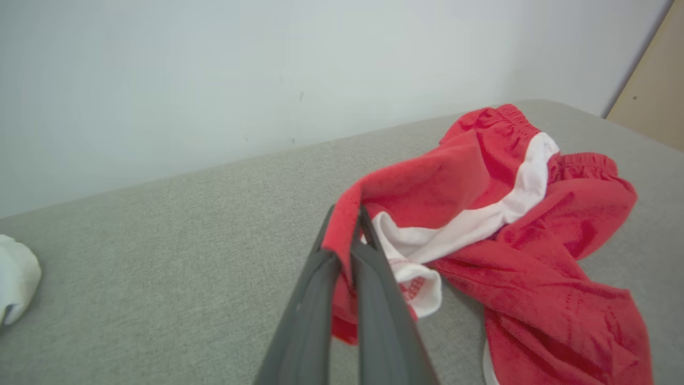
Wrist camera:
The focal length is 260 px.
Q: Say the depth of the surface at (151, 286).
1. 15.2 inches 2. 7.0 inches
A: 2. 7.0 inches
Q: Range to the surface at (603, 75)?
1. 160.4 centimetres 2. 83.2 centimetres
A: 2. 83.2 centimetres
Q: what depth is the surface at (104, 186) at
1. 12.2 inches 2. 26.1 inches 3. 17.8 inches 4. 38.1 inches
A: 3. 17.8 inches
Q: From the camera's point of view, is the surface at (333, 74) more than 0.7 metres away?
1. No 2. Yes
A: 1. No
